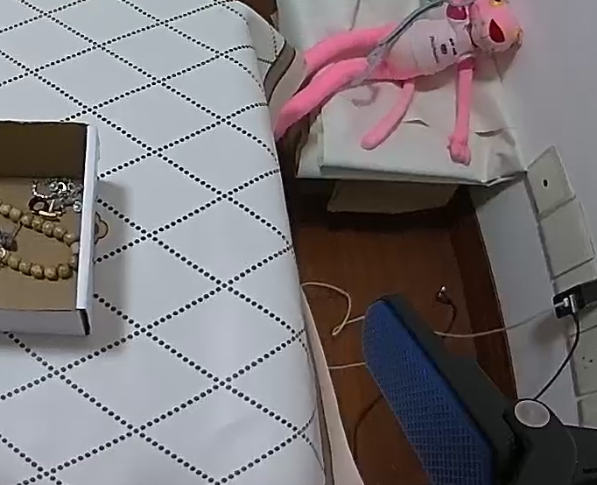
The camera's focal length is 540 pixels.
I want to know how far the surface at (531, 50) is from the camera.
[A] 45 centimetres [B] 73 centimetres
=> B
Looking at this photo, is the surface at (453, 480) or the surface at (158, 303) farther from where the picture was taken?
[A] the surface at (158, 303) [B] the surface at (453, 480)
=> A
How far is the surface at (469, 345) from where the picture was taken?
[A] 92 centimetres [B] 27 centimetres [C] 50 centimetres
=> A
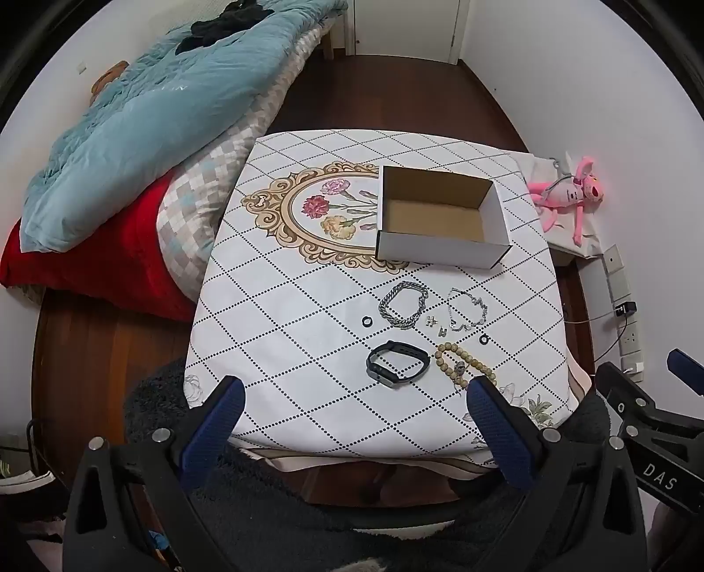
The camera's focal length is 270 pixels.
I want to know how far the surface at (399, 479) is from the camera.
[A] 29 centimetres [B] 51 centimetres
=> B
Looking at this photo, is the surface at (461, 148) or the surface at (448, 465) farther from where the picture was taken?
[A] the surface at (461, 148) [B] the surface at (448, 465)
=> A
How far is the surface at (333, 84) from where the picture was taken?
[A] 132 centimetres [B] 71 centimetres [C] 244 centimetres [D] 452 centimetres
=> A
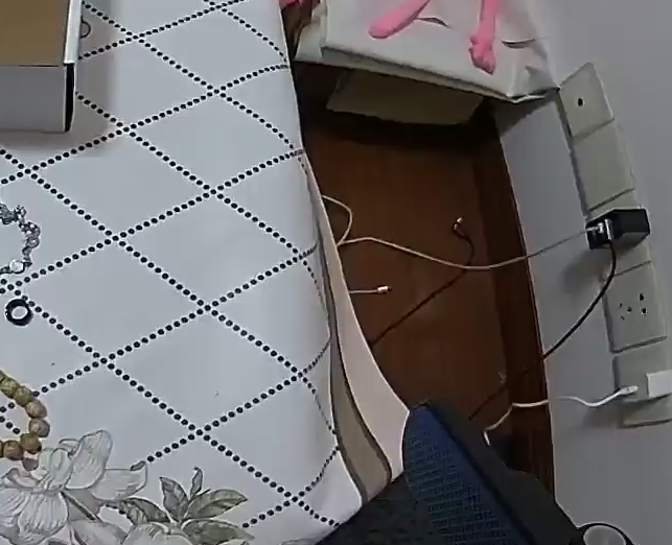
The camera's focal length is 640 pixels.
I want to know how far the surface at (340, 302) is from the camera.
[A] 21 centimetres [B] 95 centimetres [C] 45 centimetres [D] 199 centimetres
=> C
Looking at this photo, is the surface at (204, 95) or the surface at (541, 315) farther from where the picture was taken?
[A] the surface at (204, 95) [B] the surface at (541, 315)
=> B
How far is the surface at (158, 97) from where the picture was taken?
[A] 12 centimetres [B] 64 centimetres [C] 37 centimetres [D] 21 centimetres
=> C
